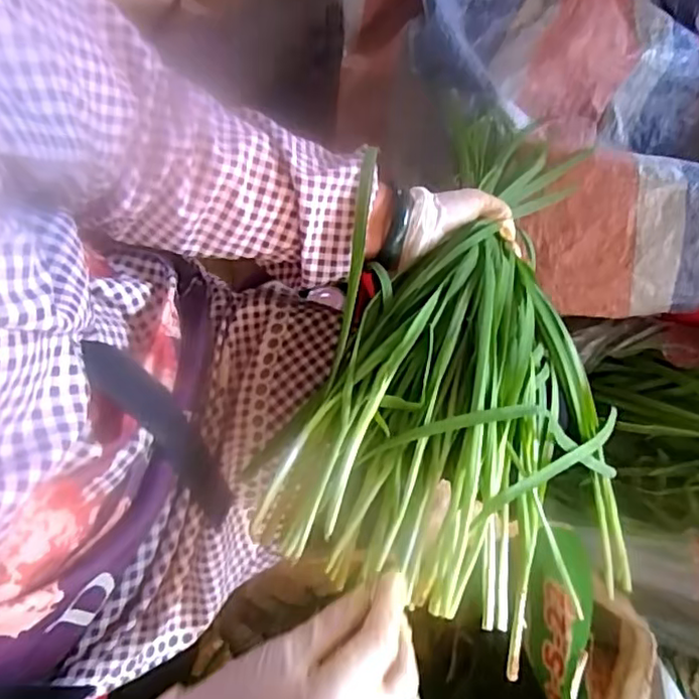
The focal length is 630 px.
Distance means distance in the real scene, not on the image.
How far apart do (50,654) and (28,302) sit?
22.5cm

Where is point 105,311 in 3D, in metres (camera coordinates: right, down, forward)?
(-0.160, -0.025, 0.413)

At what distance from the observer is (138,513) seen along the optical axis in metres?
0.382

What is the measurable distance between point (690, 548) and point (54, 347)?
0.578 metres

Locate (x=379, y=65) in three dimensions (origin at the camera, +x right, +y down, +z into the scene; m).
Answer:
(0.035, -0.333, 0.723)

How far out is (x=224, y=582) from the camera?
0.527 meters

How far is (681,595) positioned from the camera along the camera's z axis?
61.0cm

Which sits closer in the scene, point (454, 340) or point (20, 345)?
point (20, 345)

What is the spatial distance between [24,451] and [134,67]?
0.762ft

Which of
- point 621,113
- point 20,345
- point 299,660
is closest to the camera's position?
point 20,345

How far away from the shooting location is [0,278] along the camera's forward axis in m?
0.233

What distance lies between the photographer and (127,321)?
42.7 centimetres

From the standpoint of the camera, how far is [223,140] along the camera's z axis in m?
0.415

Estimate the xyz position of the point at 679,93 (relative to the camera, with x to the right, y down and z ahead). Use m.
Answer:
(0.373, -0.290, 0.692)

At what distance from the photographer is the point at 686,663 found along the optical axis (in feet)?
2.815

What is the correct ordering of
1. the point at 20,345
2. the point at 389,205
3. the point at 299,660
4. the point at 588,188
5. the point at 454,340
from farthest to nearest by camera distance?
the point at 588,188
the point at 389,205
the point at 454,340
the point at 299,660
the point at 20,345

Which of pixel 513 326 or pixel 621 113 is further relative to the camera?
pixel 621 113

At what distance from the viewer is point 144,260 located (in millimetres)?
455

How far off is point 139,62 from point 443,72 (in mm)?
386

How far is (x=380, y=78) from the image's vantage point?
0.727m

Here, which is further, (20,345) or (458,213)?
(458,213)

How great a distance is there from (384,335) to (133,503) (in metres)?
0.193

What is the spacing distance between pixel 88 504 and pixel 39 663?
9.1 cm
